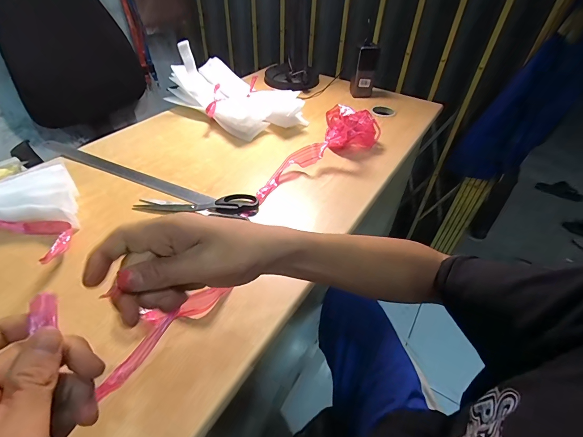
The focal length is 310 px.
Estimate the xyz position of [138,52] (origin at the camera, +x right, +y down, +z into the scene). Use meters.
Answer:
(-0.632, -0.688, 1.267)

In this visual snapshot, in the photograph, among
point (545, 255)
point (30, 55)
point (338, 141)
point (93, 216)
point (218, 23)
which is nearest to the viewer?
point (93, 216)

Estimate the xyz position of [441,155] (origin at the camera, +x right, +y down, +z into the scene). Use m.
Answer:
(0.574, -0.239, 1.170)

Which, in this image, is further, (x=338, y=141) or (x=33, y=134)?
(x=33, y=134)

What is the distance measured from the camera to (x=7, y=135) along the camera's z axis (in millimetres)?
1103

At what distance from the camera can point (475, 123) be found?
0.90 metres

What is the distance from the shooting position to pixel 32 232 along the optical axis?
463 millimetres

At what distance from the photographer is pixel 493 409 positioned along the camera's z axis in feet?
0.81

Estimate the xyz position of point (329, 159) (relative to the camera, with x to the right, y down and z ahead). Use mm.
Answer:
(79, -123, 642)

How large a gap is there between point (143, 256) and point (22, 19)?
1.37m

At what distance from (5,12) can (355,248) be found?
4.664 feet

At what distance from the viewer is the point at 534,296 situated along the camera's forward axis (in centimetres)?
25.3

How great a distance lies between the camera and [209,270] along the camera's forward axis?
0.22 metres

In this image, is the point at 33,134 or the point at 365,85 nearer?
the point at 365,85

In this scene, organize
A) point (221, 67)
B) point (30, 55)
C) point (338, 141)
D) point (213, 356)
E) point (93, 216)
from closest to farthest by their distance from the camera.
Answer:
point (213, 356) < point (93, 216) < point (338, 141) < point (221, 67) < point (30, 55)

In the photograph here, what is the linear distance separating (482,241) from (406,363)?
1.34 meters

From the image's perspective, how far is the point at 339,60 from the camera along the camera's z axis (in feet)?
3.79

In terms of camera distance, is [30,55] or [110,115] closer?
[30,55]

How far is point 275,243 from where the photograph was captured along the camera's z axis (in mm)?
249

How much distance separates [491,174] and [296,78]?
2.481ft

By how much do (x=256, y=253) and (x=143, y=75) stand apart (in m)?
1.42

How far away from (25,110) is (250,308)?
51.00 inches

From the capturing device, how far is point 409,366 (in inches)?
20.82
